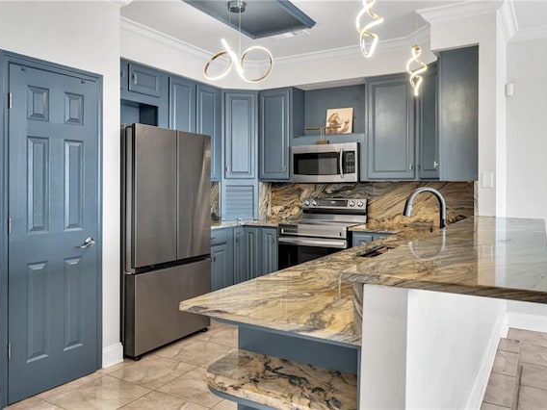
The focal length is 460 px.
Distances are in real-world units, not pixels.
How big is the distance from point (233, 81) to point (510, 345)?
3.63 meters

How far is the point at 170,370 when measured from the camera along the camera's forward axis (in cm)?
319

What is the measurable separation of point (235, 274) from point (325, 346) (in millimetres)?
3302

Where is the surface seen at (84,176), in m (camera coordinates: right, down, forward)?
(-1.27, -0.19, 3.04)

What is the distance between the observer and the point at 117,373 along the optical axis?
3.12 m

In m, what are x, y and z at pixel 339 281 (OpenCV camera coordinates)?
(0.27, 0.31, 1.87)

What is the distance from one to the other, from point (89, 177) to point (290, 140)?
2442 millimetres

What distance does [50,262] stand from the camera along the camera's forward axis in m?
2.84

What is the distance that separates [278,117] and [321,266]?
308 cm

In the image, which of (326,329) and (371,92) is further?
(371,92)

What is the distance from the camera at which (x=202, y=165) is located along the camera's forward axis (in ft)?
13.1

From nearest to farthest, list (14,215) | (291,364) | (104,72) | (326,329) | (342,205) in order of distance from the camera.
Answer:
(326,329), (291,364), (14,215), (104,72), (342,205)

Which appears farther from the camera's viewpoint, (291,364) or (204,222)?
(204,222)

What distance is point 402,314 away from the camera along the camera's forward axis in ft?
3.64

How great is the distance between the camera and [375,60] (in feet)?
14.9

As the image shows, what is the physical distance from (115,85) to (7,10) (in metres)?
0.82

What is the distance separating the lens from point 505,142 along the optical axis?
415cm

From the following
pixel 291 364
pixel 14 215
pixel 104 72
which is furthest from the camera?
pixel 104 72

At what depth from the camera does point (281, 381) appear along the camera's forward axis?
1462 millimetres

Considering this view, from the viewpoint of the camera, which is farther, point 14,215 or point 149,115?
point 149,115

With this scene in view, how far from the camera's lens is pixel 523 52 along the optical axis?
4.09 m

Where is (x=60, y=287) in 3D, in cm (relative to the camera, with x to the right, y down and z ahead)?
(-137, 53, 291)

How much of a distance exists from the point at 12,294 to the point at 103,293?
664 mm
